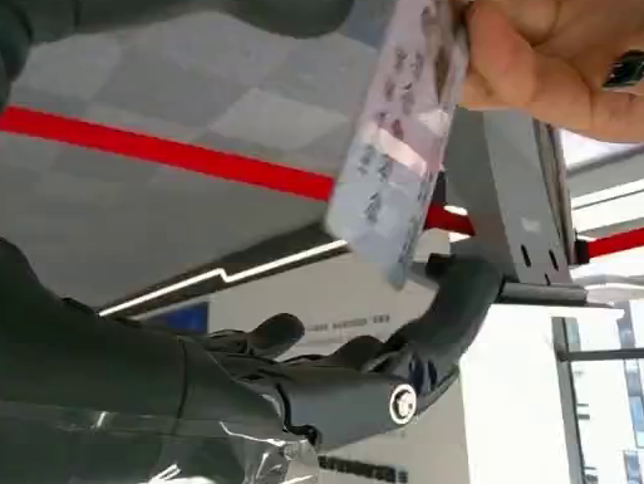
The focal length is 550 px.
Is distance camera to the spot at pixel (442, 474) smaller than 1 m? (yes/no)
no
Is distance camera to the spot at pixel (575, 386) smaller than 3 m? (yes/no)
no
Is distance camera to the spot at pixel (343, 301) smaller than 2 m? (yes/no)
no
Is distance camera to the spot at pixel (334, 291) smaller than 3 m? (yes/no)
no
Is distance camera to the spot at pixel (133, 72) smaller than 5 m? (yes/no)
yes
